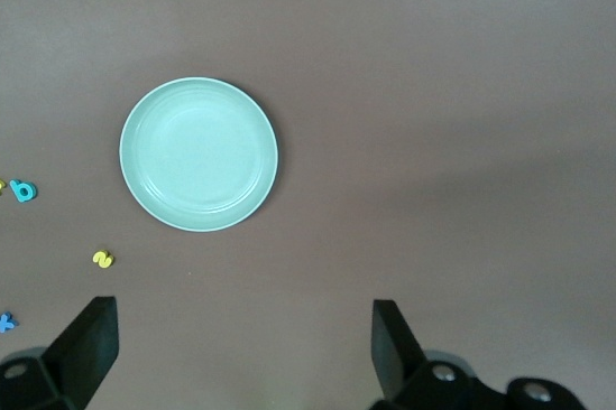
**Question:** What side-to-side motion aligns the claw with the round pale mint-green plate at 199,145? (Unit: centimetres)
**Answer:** 8.7 centimetres to the left

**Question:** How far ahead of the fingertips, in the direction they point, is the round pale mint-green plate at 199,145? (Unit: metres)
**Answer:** 0.405 metres

